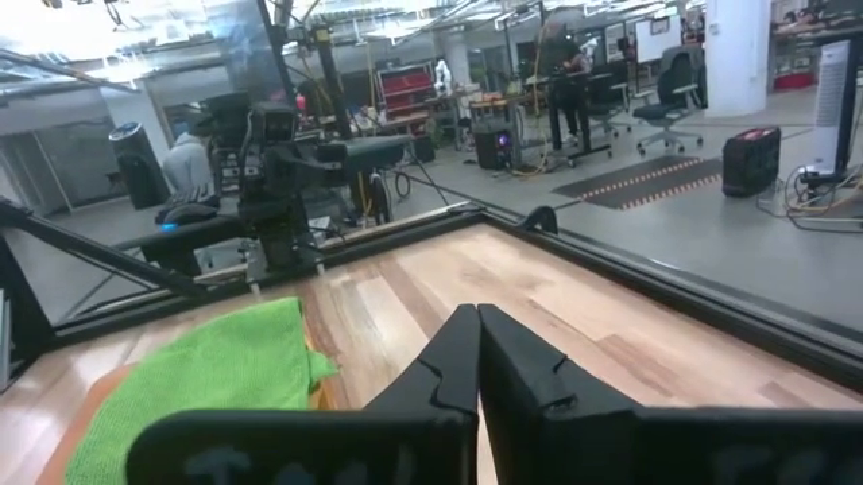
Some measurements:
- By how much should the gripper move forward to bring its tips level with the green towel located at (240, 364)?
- ~18.0 cm
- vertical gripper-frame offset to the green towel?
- 14.5 cm down
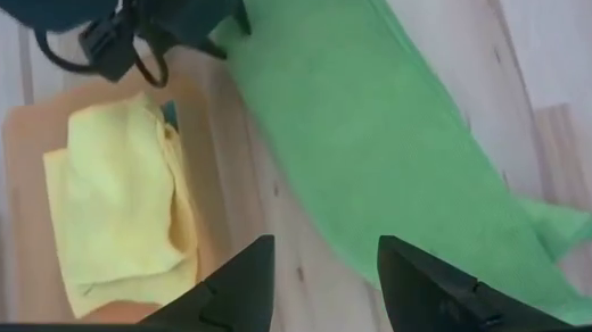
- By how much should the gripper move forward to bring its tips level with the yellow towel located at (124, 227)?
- ~18.5 cm
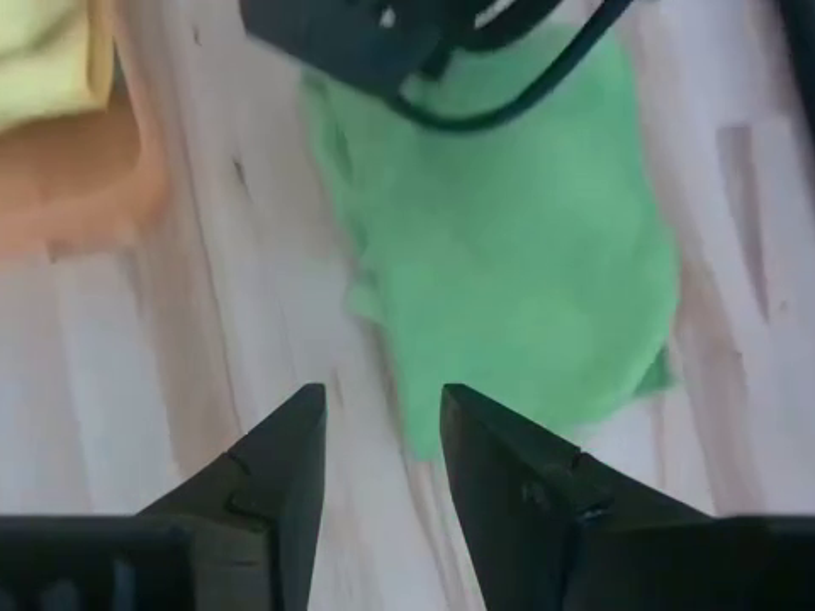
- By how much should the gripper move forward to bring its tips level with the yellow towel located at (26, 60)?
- ~16.2 cm
